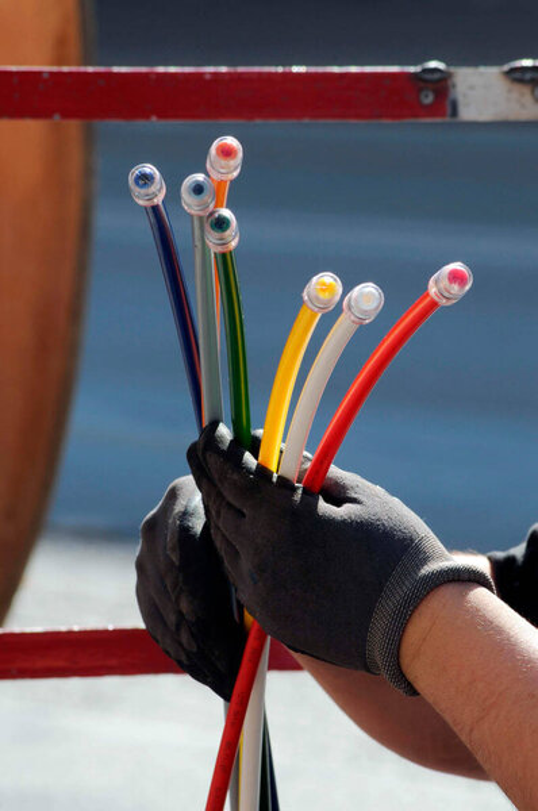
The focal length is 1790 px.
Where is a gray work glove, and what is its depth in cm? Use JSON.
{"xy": [322, 556], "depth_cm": 89.2}
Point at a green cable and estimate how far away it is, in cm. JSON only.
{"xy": [235, 348], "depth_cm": 92.5}
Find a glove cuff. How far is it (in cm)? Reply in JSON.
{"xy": [406, 600], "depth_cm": 88.4}
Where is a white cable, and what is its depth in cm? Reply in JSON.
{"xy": [323, 369], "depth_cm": 90.2}
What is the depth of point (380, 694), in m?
1.159
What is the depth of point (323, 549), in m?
0.892
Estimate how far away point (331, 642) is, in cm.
90.3
